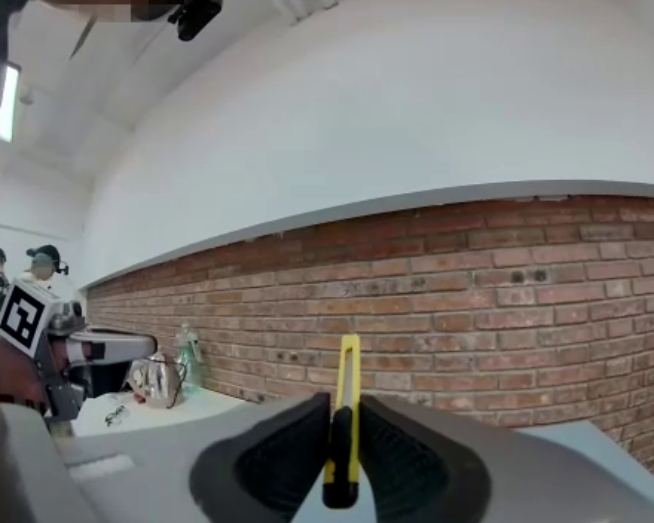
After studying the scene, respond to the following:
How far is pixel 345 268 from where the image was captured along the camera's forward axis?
72.4 cm

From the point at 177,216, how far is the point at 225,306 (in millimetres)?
503

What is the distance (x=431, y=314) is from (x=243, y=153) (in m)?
0.890

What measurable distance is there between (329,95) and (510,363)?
39.90 inches

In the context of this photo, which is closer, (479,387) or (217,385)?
(479,387)

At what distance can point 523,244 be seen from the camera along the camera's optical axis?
0.513 m

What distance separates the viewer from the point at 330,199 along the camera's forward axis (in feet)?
2.078

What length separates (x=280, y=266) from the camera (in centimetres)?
83.8

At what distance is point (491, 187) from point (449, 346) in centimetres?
43.5

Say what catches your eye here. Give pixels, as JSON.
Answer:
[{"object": "knife", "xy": [345, 395]}]

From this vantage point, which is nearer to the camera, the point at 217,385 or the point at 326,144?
the point at 326,144

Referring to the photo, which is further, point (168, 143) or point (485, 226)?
point (168, 143)

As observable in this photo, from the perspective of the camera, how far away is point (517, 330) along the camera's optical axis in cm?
47.6

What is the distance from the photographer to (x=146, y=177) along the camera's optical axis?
131.0 cm

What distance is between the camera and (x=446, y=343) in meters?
0.550

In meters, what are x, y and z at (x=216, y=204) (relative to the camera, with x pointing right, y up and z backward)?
(-0.440, 0.234, -0.860)

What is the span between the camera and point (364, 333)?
0.654m

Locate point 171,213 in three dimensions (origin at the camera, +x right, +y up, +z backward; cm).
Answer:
(-77.7, 25.7, -102.7)
